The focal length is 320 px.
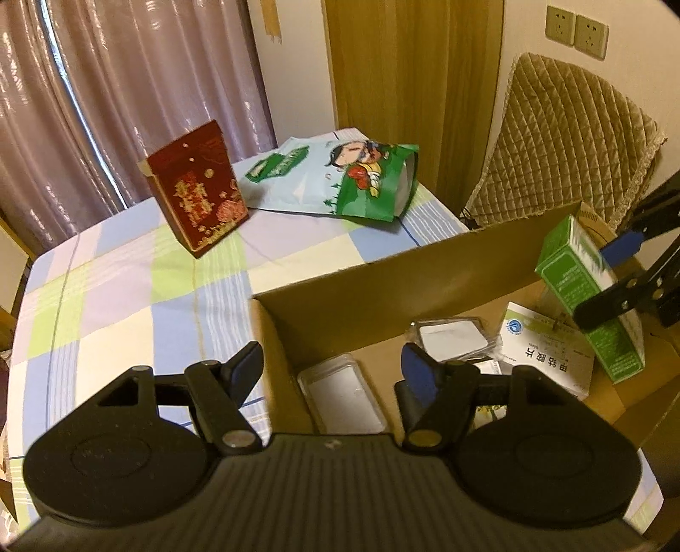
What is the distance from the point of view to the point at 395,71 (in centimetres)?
57.7

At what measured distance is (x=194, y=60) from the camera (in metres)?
0.995

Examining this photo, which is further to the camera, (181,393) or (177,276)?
(177,276)

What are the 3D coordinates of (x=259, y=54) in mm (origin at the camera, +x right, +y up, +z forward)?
(-299, 873, 1037)

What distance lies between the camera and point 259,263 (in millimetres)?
407

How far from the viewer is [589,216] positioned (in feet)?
0.776

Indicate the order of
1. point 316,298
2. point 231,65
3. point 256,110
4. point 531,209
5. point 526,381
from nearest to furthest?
point 526,381 → point 316,298 → point 531,209 → point 231,65 → point 256,110

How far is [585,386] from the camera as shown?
0.221 m

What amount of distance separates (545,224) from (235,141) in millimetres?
1394

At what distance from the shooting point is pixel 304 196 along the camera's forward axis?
1.447 ft

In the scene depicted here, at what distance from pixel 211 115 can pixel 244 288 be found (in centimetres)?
116.9

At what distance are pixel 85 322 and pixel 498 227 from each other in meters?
0.538

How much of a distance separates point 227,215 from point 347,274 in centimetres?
27.0

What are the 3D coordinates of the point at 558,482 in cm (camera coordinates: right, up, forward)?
(4.4, -4.1, 3.9)

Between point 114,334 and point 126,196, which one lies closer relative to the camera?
point 114,334

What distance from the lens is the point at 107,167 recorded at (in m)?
1.116

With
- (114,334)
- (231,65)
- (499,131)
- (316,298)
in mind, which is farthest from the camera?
(231,65)

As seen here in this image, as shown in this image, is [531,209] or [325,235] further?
[531,209]

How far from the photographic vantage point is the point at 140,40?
0.828 m

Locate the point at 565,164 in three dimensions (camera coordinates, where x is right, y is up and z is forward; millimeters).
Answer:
(521, 239, 542)

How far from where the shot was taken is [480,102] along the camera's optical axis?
724 millimetres

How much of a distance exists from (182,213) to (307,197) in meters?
0.173

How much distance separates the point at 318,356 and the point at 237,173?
391 mm
